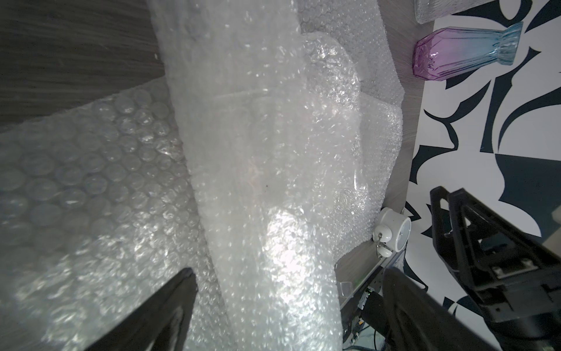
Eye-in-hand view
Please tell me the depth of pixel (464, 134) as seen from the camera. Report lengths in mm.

about 514mm

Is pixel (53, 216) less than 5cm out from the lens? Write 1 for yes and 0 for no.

0

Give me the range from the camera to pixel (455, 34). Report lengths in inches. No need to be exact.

about 14in

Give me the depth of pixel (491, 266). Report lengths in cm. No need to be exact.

about 18cm

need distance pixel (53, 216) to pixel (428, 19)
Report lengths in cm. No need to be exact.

about 59cm

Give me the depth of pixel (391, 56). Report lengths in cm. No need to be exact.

about 34cm

